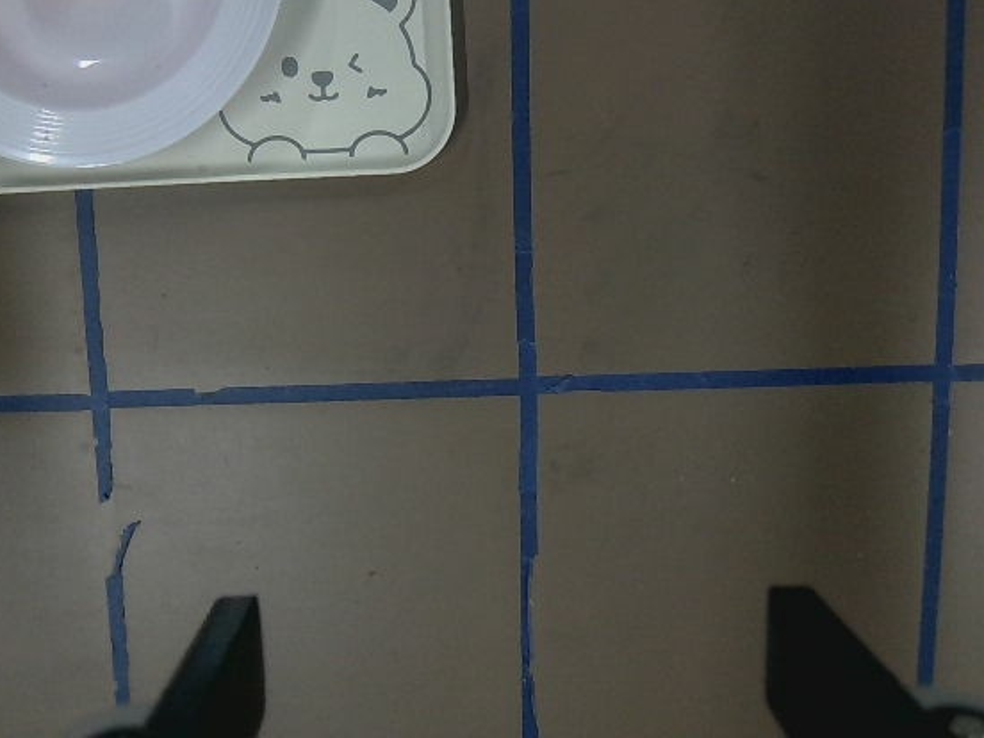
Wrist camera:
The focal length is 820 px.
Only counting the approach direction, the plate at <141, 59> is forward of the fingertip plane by 30 cm.
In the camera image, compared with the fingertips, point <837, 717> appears lower.
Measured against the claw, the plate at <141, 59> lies left.
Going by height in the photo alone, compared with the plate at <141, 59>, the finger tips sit lower.
